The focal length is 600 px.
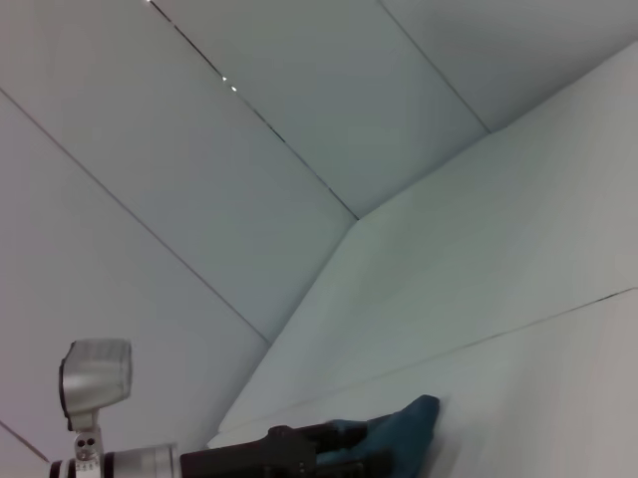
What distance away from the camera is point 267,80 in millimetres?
1223

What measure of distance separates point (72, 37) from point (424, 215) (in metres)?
0.699

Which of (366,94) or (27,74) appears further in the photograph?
(366,94)

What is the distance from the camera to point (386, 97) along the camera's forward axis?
1.137 metres

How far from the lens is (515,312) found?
0.565m

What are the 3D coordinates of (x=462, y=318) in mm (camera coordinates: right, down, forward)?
(144, 80, 635)

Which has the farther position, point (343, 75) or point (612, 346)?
point (343, 75)

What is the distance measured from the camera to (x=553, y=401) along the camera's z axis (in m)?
0.434

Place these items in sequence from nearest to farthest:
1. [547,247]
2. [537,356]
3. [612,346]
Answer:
[612,346]
[537,356]
[547,247]

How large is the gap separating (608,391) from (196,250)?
83.4 centimetres

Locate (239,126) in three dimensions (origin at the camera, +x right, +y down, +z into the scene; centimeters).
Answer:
(-17.7, -24.0, 126.1)

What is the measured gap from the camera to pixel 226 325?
43.36 inches

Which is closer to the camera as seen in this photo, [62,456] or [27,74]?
[62,456]

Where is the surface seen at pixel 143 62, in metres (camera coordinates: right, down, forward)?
(-0.346, -0.344, 1.162)

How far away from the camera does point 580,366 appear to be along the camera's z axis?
17.35 inches

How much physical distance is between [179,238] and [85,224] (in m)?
0.165

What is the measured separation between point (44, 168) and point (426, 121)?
2.202ft

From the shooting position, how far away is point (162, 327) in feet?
3.375

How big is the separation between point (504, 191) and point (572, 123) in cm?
13.1

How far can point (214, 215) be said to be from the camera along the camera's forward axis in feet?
3.809

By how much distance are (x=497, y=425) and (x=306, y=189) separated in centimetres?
91.6

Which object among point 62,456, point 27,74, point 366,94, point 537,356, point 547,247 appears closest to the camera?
point 537,356

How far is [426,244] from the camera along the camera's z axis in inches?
35.45
